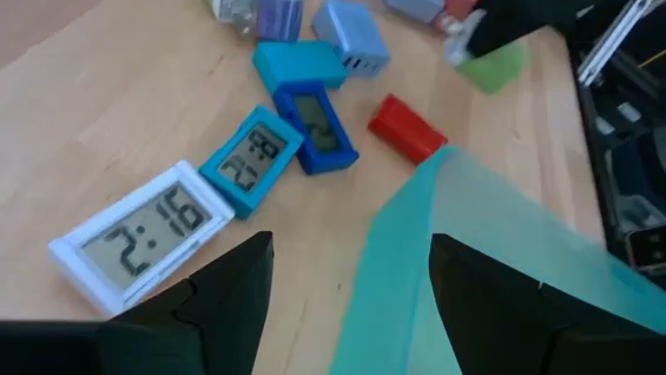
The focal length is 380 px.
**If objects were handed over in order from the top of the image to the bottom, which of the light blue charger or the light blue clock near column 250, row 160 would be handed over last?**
The light blue clock

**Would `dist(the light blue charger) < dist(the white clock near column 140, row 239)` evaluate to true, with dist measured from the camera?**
No

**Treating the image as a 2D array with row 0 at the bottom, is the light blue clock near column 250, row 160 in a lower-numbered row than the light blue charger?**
Yes

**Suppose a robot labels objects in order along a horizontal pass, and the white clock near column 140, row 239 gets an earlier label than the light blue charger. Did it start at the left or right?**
Left

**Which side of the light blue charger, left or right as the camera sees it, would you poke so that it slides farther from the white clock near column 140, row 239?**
Left

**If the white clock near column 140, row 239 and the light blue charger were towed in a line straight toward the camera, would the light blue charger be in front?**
No

